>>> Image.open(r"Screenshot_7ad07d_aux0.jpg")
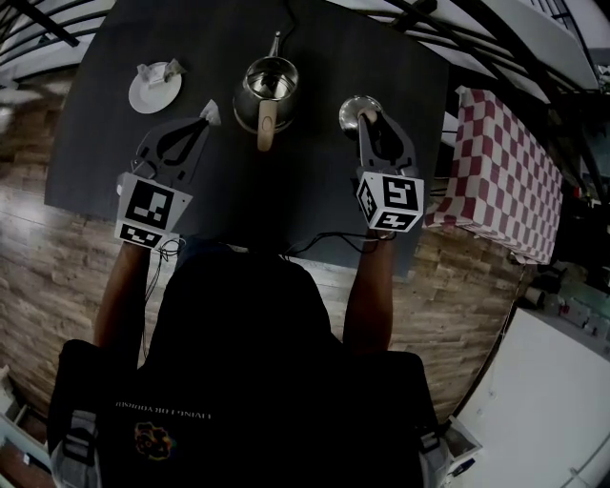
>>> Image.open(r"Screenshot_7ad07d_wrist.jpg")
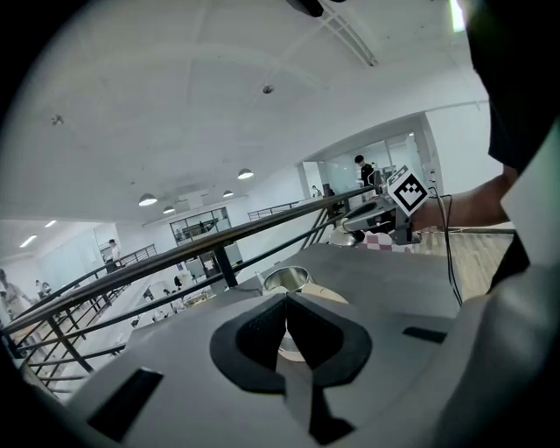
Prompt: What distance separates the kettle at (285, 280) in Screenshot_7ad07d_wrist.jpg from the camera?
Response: It's about 298 millimetres away.

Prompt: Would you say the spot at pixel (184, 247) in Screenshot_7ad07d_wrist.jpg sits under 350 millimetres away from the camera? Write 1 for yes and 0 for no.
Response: 0

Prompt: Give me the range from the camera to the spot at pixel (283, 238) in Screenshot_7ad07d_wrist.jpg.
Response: Estimated at 2769 millimetres.

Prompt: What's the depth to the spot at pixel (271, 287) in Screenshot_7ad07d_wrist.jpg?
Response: It's roughly 275 millimetres from the lens.

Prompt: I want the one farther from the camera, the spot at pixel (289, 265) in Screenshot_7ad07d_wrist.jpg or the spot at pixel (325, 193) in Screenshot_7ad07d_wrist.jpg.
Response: The spot at pixel (325, 193) in Screenshot_7ad07d_wrist.jpg is farther.

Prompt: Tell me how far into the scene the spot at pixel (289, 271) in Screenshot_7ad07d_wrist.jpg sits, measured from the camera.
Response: 298 millimetres.

